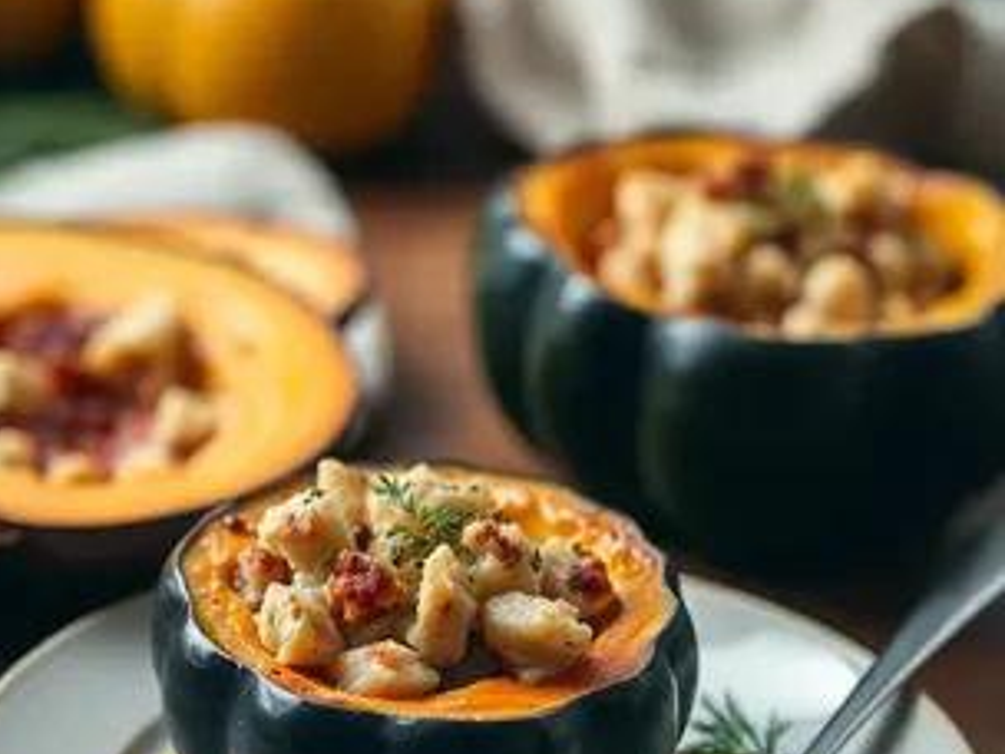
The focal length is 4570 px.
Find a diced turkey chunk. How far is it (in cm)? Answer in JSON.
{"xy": [444, 610], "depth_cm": 105.8}
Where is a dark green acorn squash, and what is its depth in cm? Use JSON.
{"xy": [431, 752], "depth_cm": 104.4}
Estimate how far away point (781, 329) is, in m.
1.282
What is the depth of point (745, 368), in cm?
124.5
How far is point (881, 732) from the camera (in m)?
1.159
